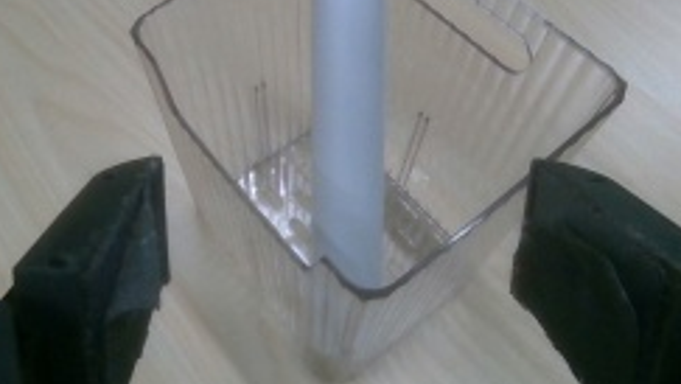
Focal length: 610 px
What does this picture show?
Two dark gripper fingers are on either side of a clear, ribbed plastic bin on a light wood-look surface, with a pale tube-like stick in front of or inside the bin.

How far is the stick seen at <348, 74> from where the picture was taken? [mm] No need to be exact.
about 191 millimeters

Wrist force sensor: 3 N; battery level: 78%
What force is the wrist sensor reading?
3 N

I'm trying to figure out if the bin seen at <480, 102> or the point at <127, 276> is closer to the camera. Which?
the point at <127, 276>

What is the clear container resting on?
A light wood-look surface

